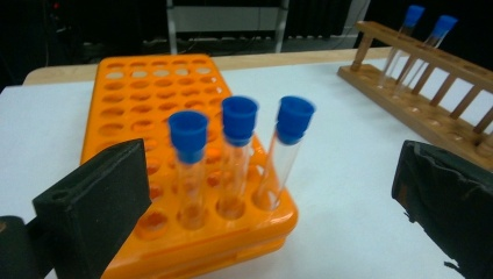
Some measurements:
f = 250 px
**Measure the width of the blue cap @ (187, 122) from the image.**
0.014 metres.

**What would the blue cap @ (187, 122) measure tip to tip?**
0.022 metres.

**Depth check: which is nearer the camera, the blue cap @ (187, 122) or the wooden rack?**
The blue cap.

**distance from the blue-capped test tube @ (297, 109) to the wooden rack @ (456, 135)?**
0.287 metres.

